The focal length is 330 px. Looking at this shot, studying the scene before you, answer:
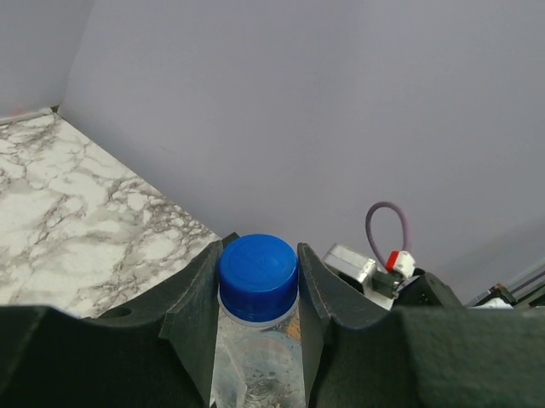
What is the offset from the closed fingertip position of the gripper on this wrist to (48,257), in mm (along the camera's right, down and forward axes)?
(-340, 56, 357)

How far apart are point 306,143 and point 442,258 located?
1.268 feet

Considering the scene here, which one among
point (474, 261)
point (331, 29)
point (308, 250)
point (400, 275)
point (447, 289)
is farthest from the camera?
point (474, 261)

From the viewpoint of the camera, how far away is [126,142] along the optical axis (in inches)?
30.61

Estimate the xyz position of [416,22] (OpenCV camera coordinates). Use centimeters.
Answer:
(23.2, -30.5, 54.2)

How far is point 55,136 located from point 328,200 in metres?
0.587

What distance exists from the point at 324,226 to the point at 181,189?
13.60 inches

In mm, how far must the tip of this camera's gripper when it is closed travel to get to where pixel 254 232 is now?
653

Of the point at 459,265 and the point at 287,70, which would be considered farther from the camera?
the point at 459,265

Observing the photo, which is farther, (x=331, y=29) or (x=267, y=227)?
(x=267, y=227)

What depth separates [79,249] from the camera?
54.6 cm

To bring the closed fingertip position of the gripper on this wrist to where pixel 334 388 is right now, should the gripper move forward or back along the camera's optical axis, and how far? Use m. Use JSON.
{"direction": "back", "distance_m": 0.083}

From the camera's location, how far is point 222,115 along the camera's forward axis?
0.694m

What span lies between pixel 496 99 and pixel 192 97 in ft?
1.865

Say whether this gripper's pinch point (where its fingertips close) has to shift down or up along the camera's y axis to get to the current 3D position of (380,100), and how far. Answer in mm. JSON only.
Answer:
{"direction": "up", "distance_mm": 216}

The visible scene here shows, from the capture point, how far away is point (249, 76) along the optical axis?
0.648 metres

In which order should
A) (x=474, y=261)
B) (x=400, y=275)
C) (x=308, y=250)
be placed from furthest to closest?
(x=474, y=261)
(x=400, y=275)
(x=308, y=250)

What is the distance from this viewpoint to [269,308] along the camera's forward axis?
121 mm

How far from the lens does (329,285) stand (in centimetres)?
9.5

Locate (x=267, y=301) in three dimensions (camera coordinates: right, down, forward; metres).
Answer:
(-0.003, 0.033, 0.118)

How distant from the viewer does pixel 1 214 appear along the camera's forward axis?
0.507m

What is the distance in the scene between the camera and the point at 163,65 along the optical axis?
677mm

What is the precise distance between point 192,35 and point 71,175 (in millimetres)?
358

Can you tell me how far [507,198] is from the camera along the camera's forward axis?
0.631 meters

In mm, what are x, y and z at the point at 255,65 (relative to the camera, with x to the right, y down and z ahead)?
(-37, -273, 636)

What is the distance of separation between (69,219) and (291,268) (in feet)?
1.896

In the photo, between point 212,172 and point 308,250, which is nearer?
point 308,250
